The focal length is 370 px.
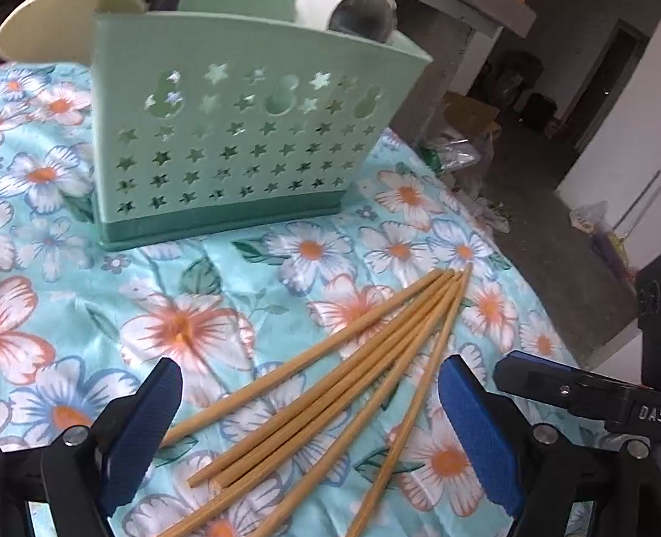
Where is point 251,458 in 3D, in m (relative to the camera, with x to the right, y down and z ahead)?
(-0.034, 0.084, 0.143)

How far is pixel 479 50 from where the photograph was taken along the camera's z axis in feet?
4.552

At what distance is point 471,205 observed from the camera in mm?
1240

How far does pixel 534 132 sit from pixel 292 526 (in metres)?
4.724

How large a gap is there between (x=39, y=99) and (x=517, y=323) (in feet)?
1.535

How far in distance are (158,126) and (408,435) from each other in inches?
7.91

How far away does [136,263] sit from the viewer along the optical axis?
188mm

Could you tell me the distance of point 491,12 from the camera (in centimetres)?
51.9

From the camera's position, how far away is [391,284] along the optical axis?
0.252 meters

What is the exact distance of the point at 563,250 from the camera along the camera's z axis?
171.3cm

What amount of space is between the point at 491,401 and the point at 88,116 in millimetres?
334

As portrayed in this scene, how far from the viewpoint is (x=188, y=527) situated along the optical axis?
0.361 feet

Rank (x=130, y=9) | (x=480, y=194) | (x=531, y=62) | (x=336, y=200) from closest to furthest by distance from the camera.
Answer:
1. (x=130, y=9)
2. (x=336, y=200)
3. (x=480, y=194)
4. (x=531, y=62)

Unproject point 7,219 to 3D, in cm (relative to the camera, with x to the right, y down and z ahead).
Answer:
(-18.9, -2.9, 15.0)

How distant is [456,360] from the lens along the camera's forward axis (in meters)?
0.110

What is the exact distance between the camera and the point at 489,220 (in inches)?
58.84

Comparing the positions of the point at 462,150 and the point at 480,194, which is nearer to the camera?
the point at 462,150

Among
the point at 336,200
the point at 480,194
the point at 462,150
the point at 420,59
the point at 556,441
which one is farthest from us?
the point at 480,194

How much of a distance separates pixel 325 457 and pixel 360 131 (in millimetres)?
191

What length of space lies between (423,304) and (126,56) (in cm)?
22.8

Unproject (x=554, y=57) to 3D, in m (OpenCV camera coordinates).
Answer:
(2.918, -2.681, 3.440)

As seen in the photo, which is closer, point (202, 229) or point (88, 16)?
point (88, 16)

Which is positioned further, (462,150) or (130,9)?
(462,150)
